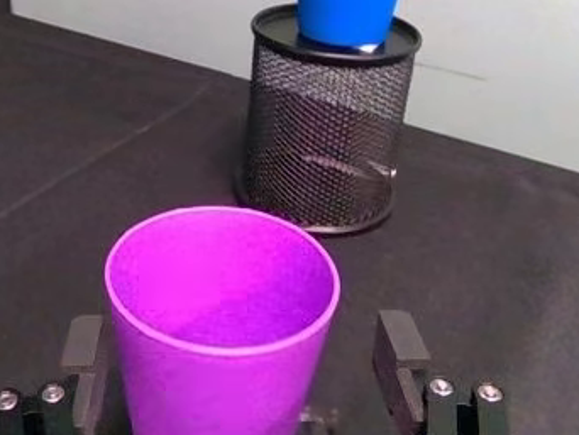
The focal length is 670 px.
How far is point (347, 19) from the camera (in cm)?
31.1
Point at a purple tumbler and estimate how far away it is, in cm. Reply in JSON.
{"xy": [220, 351], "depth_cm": 15.3}
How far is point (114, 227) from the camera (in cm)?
34.0
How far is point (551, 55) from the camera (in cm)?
64.6
